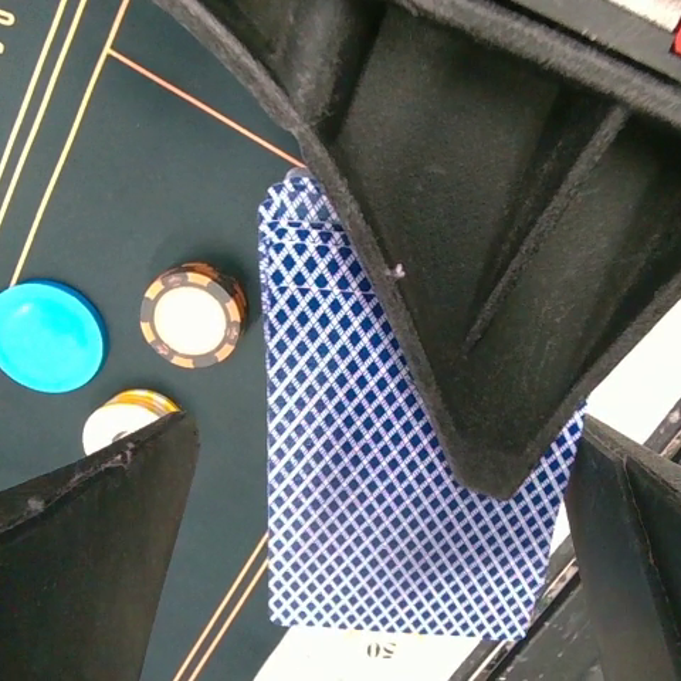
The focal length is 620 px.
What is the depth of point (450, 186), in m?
0.096
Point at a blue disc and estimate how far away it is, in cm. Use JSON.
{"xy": [46, 332], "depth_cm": 26.2}
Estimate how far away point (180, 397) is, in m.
0.281
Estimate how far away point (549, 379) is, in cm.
10.8
